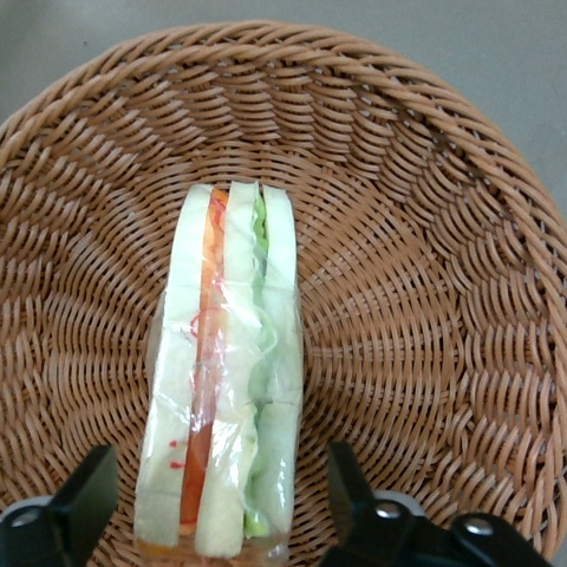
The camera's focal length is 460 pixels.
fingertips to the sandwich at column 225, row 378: 0 centimeters to the right / 3 centimeters up / 1 centimeter back
